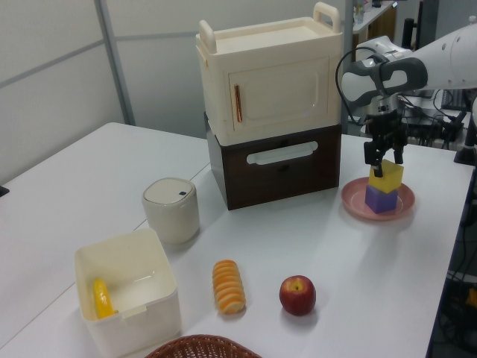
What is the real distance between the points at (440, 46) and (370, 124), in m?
0.369
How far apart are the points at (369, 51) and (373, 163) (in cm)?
27.9
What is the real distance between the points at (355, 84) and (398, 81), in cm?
12.5
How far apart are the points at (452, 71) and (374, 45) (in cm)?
31.3
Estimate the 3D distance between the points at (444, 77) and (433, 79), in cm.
2.1
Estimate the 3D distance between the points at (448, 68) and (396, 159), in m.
0.472
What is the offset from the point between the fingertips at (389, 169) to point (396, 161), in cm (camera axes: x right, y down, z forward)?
2.9, -2.3, 2.5
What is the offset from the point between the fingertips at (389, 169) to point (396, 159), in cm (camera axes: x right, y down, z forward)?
2.8, -2.9, 2.2
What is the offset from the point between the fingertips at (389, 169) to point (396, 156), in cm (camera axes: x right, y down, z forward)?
2.5, -3.5, 2.1
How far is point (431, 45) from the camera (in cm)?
83.4
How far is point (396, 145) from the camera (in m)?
1.203
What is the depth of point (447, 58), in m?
0.793
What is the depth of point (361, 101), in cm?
101.5
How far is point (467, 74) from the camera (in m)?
0.763
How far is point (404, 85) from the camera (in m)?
0.877
